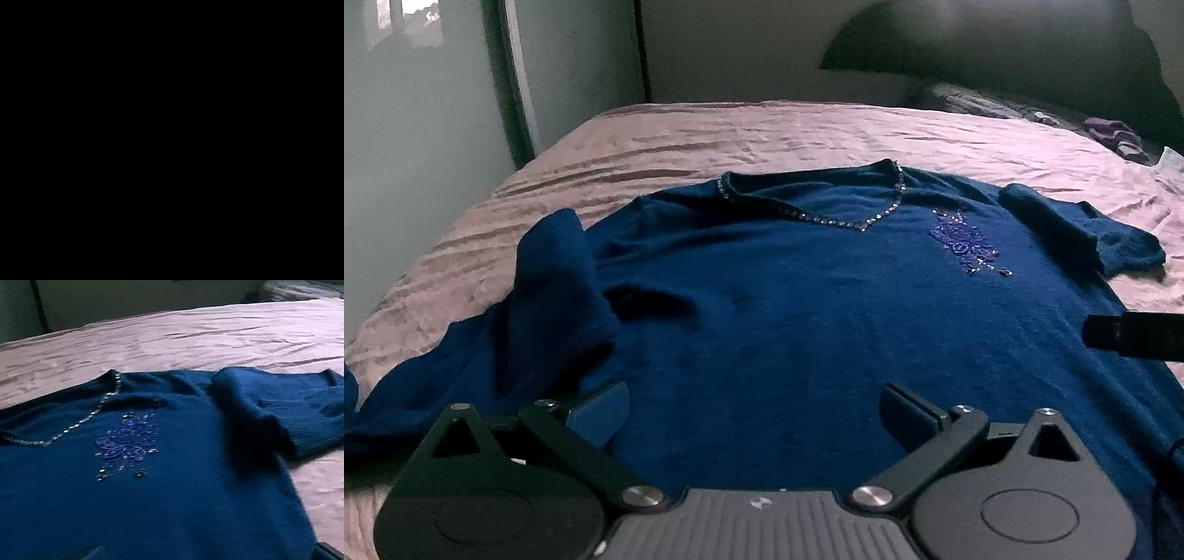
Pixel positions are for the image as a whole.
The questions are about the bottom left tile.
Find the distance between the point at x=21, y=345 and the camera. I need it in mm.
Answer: About 719 mm
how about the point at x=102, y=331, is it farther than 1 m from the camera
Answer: No
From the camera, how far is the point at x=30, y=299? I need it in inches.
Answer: About 57.0 in
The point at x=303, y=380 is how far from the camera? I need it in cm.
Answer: About 34.2 cm
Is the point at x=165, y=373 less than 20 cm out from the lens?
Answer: No
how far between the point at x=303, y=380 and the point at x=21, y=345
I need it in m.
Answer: About 0.665 m
